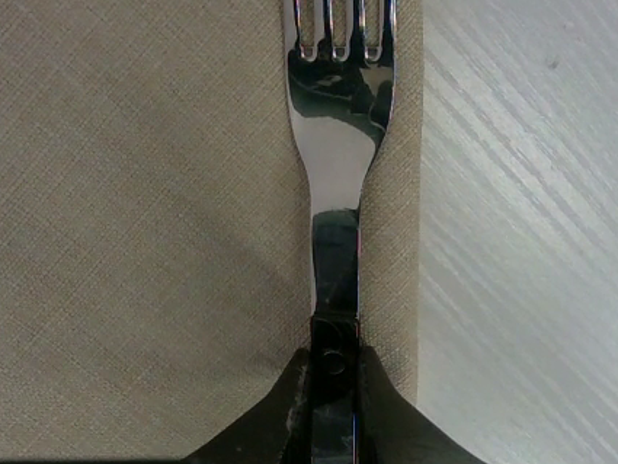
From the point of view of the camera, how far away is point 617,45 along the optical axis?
0.438 feet

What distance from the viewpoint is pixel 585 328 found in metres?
0.15

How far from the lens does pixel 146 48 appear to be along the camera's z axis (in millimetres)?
127

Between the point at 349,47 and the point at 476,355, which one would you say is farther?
the point at 476,355

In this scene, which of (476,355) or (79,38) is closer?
(79,38)

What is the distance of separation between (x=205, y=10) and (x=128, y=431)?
10.7cm

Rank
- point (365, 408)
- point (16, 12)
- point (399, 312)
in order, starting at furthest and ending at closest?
point (399, 312)
point (16, 12)
point (365, 408)

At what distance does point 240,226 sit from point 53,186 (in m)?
0.04

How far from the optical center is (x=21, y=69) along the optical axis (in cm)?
12.7

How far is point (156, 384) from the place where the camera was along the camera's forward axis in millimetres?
148

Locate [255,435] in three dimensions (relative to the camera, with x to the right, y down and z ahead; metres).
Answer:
(-0.008, 0.031, 0.085)

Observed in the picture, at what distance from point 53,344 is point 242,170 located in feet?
0.21

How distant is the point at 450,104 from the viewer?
0.14 m

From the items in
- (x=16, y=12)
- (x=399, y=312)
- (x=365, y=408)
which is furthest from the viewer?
(x=399, y=312)

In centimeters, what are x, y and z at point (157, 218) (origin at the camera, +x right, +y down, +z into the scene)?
(-3.5, -0.3, 13.7)

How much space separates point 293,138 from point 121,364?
2.84 inches

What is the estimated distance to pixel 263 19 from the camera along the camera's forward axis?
127 mm

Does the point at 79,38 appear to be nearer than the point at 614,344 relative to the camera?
Yes

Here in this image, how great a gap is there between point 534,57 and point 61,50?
10.5 cm

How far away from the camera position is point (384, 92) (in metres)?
0.13

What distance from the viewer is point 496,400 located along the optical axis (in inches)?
6.24

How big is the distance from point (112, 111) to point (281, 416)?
78mm

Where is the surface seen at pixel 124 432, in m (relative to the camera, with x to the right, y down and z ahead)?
(-0.050, 0.054, 0.151)
